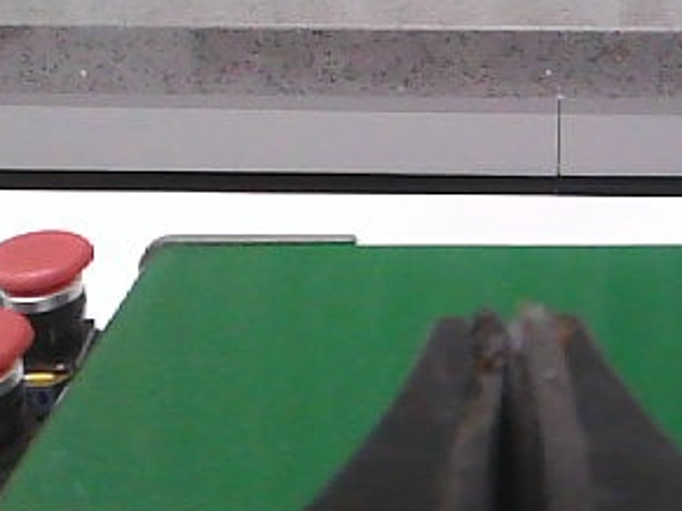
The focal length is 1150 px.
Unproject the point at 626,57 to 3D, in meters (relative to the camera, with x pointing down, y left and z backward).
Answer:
(-0.102, -0.147, -0.577)

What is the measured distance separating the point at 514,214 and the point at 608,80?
86 mm

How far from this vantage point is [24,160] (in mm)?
669

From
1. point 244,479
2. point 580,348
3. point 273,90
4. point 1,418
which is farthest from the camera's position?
point 273,90

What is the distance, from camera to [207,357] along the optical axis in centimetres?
37.3

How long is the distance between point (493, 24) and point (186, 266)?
0.240 metres

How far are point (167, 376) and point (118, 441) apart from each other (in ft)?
0.109

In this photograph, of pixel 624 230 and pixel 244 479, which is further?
pixel 624 230

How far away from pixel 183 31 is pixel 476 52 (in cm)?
15.3

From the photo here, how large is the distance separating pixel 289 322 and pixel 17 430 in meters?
0.090

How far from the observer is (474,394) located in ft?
0.334

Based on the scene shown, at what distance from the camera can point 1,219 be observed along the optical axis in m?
0.631

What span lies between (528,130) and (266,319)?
26.6cm

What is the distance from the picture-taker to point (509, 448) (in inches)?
4.39

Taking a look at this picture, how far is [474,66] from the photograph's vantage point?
59.3 centimetres

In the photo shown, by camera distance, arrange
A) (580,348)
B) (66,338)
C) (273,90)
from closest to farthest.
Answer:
(580,348), (66,338), (273,90)

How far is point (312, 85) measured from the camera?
614 mm

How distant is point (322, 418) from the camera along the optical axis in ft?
1.117

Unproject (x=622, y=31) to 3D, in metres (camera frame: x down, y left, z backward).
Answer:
(-0.114, -0.143, -0.569)

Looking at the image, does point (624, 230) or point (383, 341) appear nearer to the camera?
point (383, 341)

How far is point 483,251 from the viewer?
1.378 ft

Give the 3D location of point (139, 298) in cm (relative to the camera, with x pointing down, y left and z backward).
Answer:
(1.4, 6.7, -40.9)

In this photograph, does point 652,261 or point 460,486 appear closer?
point 460,486
